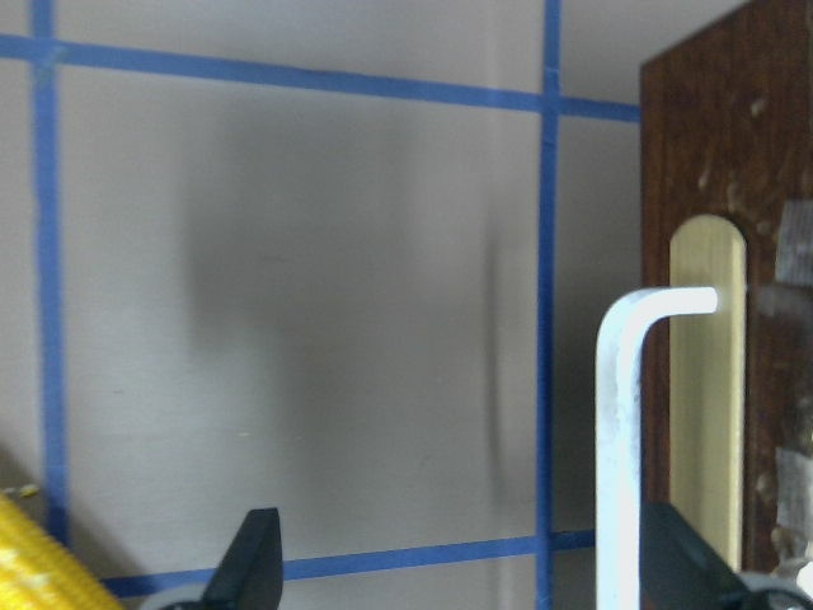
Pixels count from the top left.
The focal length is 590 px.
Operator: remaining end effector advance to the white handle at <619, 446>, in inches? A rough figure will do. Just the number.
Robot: 1
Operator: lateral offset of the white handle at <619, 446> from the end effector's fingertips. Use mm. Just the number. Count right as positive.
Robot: +54
